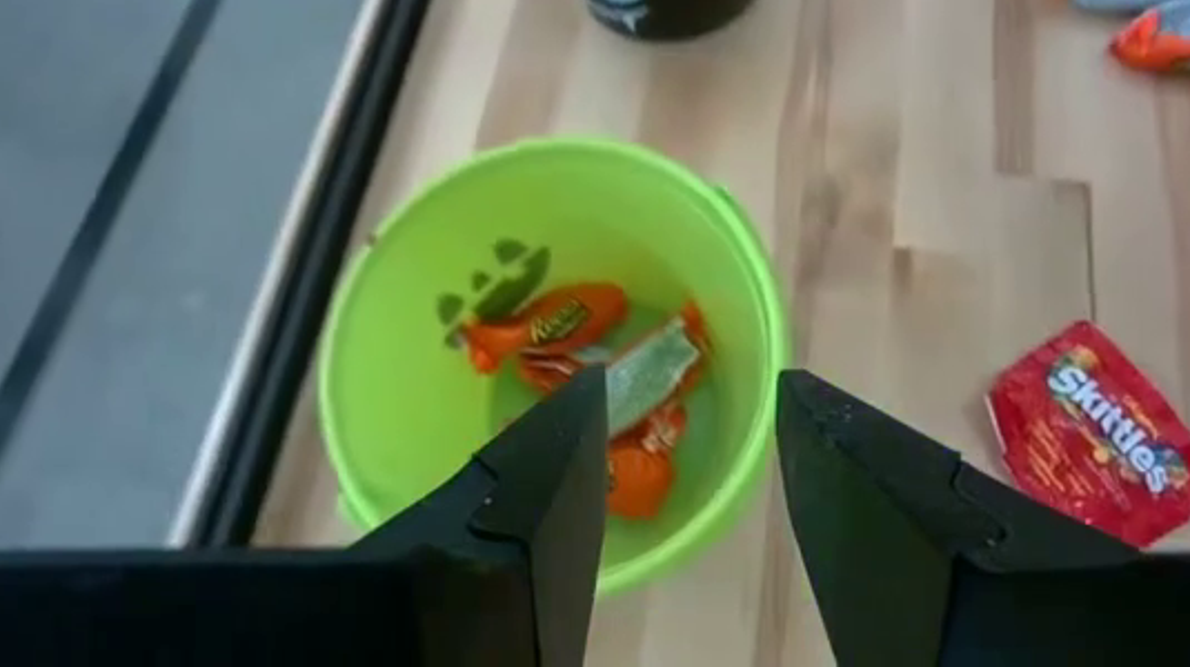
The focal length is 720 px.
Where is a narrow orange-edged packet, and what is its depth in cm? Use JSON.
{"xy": [570, 319], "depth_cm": 31.8}
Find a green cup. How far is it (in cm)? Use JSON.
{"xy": [561, 212], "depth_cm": 28.4}
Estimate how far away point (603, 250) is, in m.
0.31
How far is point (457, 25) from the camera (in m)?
0.42
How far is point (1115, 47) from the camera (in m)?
0.36
